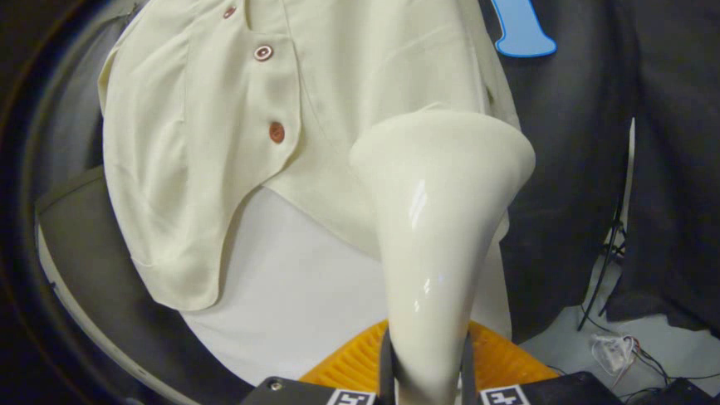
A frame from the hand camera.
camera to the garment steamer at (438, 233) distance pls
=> Depth: 0.108 m.
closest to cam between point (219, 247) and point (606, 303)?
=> Point (219, 247) is nearer the lens.
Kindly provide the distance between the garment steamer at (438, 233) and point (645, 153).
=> approx 0.813 m
